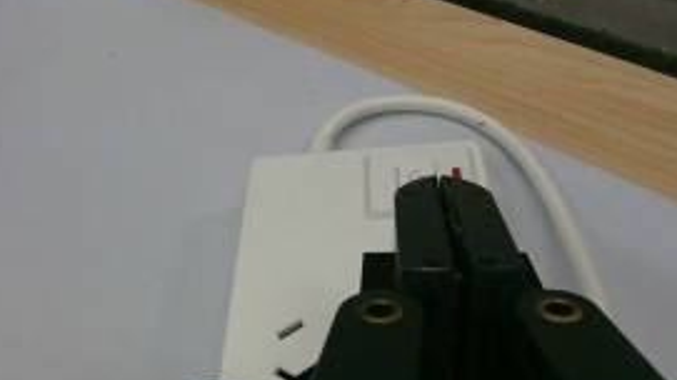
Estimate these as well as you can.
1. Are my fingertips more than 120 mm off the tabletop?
nope
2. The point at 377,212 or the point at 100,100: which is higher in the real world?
the point at 377,212
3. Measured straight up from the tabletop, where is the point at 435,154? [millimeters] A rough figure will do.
27 mm
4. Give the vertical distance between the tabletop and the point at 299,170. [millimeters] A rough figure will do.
25 mm
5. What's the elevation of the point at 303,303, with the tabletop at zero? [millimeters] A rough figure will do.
25 mm
